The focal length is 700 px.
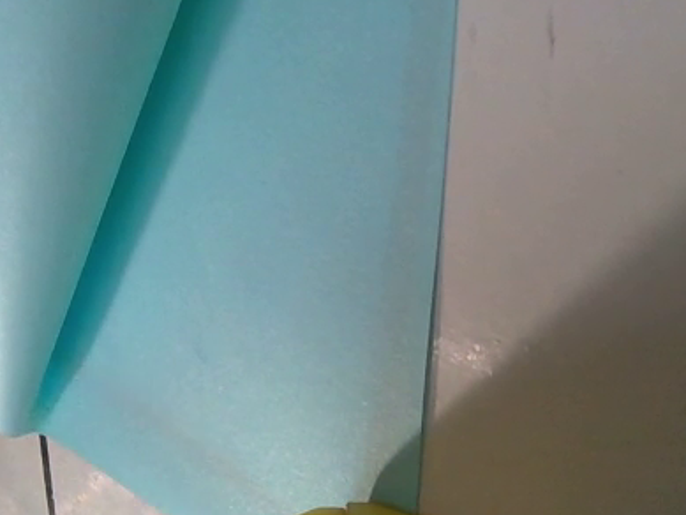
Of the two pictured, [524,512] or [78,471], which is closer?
[524,512]

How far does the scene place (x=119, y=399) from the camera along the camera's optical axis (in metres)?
0.132

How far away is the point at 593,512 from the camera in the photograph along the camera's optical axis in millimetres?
68

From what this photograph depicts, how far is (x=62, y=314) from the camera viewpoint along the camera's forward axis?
0.408 feet

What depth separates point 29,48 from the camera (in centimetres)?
8.2

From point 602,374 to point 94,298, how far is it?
0.315ft

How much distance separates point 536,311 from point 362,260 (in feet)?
0.073

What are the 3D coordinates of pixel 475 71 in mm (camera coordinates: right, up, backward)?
(13, 18, -67)

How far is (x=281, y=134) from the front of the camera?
86 mm

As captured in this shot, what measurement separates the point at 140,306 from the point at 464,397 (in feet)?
0.211

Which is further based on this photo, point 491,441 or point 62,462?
point 62,462

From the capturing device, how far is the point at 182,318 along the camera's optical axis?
0.361 feet

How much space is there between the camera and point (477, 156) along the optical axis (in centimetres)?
6.9

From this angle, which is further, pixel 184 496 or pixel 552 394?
pixel 184 496

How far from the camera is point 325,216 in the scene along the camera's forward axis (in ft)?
0.277

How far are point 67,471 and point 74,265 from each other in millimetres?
70

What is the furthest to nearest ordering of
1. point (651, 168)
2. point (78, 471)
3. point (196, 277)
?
1. point (78, 471)
2. point (196, 277)
3. point (651, 168)

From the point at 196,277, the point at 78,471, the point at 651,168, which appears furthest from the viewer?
the point at 78,471

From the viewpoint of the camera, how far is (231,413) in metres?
0.107

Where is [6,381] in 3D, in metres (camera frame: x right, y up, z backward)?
(-0.066, -0.024, -0.134)

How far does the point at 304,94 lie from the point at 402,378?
35mm

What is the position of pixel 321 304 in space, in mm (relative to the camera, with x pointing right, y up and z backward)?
(-3, -6, -88)
